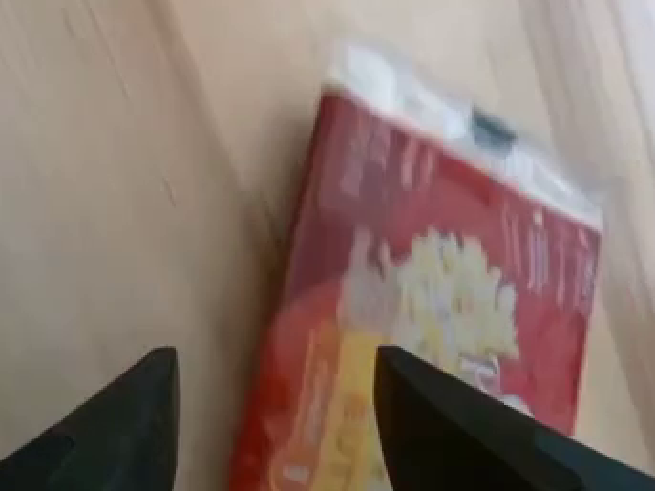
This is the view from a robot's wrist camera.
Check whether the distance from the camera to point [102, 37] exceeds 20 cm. No
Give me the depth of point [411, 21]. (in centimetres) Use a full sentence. The range from the camera to point [411, 21] is 17.1 cm.
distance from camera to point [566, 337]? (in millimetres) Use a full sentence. From the lens, point [566, 337] is about 181 mm away.
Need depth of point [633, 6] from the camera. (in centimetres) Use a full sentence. From where the picture was taken, point [633, 6] is about 23.7 cm away.
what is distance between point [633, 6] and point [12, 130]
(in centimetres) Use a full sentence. Measured in 3D, the distance from point [633, 6] to point [12, 130] is 21.8 cm.
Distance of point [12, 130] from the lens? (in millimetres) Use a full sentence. In camera coordinates, point [12, 130] has a depth of 106 mm.
